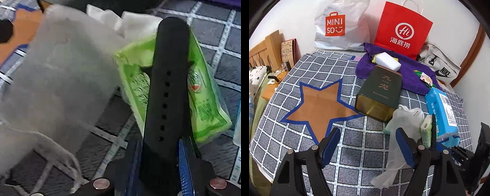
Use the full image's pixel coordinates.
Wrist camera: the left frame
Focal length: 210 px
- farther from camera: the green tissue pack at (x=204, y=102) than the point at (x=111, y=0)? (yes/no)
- No.
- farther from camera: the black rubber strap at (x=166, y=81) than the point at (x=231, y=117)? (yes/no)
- No.
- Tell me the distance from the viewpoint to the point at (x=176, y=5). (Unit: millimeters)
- Its depth is about 230 mm.
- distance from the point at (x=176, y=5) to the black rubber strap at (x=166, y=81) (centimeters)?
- Straight line: 15.6 cm.
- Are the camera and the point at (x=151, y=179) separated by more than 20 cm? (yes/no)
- No.
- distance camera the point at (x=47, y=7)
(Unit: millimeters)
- I'd estimate 201 mm.
